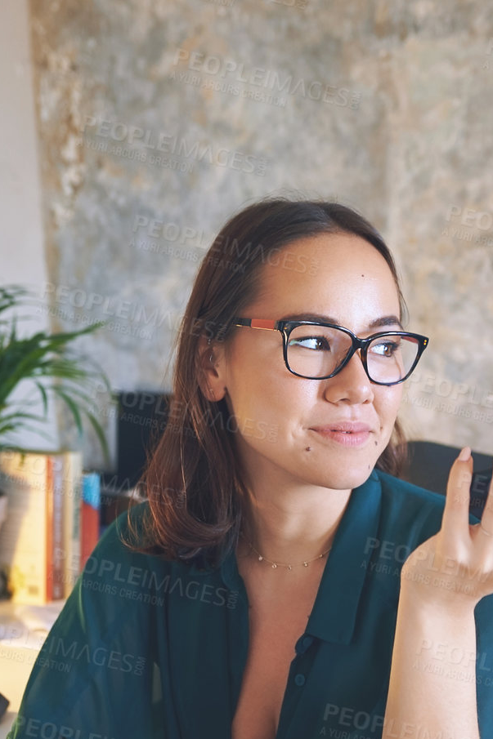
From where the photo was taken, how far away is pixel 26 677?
1847 millimetres

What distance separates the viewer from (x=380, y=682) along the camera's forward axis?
1.28 m

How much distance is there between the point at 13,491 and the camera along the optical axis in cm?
238

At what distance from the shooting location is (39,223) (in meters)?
2.95

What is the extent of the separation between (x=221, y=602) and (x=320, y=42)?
1636mm

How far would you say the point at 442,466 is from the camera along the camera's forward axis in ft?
5.81

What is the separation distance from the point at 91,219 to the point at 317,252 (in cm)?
165

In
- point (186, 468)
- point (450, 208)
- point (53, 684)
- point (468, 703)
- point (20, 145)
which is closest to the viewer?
point (468, 703)

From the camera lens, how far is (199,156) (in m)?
2.79

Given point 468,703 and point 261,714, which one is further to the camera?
point 261,714

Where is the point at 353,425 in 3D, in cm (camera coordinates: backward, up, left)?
(-130, -7, -13)

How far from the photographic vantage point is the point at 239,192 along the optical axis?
274cm

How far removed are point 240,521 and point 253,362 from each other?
23cm

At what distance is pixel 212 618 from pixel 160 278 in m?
1.59

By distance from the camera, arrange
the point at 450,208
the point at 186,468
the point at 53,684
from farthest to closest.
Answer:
1. the point at 450,208
2. the point at 186,468
3. the point at 53,684

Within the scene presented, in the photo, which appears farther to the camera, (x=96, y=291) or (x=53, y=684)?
(x=96, y=291)

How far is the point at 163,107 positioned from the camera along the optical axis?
9.26 feet

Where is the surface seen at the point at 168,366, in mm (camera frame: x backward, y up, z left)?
(-2776, 6, 199)

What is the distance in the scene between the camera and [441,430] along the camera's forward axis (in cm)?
240

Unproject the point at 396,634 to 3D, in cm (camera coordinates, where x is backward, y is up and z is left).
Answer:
(-112, -29, -16)

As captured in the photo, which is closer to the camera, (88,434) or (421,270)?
(421,270)

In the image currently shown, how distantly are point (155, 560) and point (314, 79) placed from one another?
1555mm

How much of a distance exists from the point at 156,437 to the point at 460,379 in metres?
0.69
